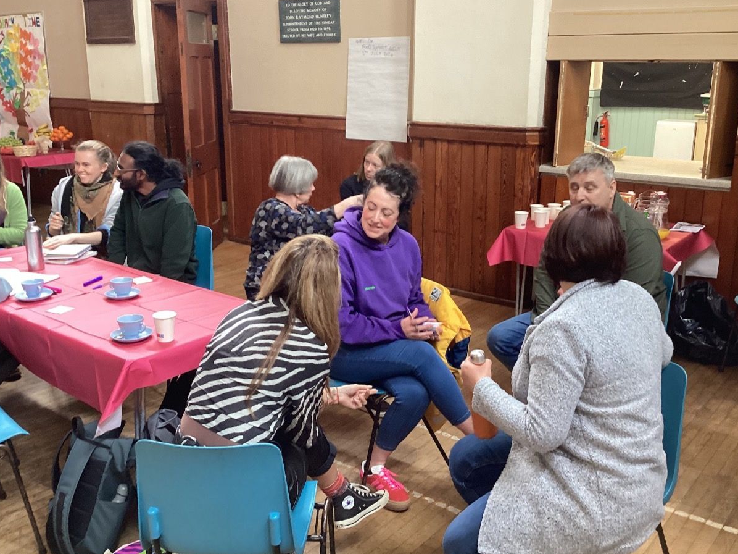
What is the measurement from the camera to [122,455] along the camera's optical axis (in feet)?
7.44

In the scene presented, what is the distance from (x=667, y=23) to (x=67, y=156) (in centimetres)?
538

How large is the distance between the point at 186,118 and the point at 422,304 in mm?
3596

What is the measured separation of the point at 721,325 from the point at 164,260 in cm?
286

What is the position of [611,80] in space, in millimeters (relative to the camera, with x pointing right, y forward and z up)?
(2231, 6604, 1803)

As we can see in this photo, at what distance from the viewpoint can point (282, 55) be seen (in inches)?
228

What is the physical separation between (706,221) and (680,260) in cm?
43

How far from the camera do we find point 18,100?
7.99 metres

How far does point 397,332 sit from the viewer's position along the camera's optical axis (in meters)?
2.61

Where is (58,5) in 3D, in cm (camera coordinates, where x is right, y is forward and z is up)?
(-313, 730, 273)

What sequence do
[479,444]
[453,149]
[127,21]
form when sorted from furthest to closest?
[127,21]
[453,149]
[479,444]

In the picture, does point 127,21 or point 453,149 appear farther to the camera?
point 127,21

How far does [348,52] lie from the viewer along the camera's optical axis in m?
5.38

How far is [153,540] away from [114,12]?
603cm

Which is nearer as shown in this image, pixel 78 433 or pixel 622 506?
pixel 622 506

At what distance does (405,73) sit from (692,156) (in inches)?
115

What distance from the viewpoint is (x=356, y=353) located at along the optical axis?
101 inches

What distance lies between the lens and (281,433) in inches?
76.3

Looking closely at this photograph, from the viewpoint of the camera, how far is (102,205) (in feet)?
12.1

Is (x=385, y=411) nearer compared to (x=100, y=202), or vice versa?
(x=385, y=411)

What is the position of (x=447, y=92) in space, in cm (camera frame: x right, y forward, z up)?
(51, 473, 121)

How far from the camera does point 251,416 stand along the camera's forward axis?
70.4 inches

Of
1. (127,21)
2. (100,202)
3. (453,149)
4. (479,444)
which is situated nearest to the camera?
(479,444)
